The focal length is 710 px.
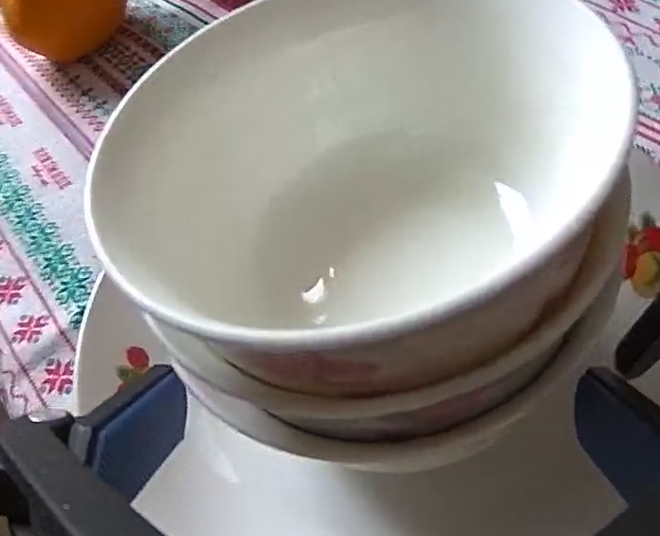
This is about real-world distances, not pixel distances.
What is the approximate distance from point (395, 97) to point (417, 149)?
1.4cm

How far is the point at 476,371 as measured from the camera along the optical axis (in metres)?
0.11

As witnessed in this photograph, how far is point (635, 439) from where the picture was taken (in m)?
0.11

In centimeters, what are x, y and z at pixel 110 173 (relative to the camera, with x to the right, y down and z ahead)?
(-4.3, -1.8, 13.3)

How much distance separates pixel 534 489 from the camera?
18.0 cm

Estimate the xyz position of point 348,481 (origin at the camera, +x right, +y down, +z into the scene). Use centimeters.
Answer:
(0.5, 5.9, 19.0)

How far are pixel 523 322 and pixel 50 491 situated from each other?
73mm

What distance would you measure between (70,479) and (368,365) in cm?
4.5

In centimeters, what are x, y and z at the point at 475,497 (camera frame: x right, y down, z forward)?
(3.8, 6.3, 18.3)

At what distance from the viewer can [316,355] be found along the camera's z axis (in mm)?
99

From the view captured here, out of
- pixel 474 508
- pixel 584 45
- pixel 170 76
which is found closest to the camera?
pixel 584 45

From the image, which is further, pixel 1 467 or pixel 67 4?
pixel 67 4

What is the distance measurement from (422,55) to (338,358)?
0.09m

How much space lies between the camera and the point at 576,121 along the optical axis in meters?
0.14

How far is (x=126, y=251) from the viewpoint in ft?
0.40

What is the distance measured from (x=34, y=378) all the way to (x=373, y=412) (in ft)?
0.61

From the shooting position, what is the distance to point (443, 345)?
0.10 metres

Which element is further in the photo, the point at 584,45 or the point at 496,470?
the point at 496,470

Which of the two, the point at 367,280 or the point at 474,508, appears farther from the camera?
the point at 474,508

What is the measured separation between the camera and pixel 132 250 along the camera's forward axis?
0.410ft

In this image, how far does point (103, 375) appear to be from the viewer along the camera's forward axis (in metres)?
0.20

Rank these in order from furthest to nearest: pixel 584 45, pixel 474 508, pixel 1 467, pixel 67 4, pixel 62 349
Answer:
pixel 67 4, pixel 62 349, pixel 474 508, pixel 584 45, pixel 1 467

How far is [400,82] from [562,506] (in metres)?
0.12
